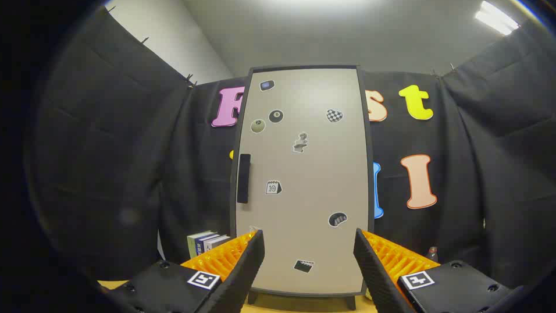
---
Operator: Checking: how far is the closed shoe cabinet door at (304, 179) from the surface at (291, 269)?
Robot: 30.5 centimetres
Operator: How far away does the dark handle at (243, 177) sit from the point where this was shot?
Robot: 51.5 centimetres
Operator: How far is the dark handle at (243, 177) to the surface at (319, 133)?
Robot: 24.7 centimetres
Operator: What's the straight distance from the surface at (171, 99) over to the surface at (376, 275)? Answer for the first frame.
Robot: 151.8 centimetres
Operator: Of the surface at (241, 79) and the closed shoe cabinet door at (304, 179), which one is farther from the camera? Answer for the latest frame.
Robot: the surface at (241, 79)
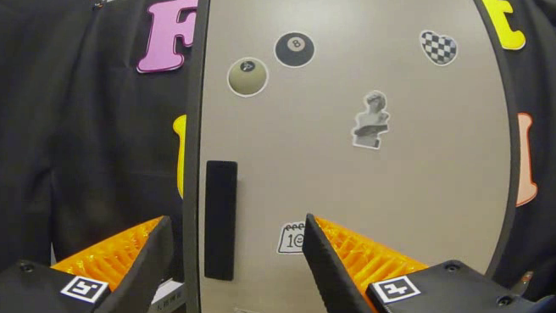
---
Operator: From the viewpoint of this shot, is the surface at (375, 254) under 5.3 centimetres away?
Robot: no
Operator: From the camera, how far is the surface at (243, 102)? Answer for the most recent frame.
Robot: 28.7 centimetres
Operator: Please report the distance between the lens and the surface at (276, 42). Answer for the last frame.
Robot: 28.1 centimetres
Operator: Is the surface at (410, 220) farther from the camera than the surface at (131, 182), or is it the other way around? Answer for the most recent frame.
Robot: the surface at (131, 182)
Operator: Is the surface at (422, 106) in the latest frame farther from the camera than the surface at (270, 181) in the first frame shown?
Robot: no
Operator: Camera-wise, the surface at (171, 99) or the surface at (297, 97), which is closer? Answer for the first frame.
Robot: the surface at (297, 97)
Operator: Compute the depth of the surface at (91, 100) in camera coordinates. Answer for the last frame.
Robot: 75.4 centimetres
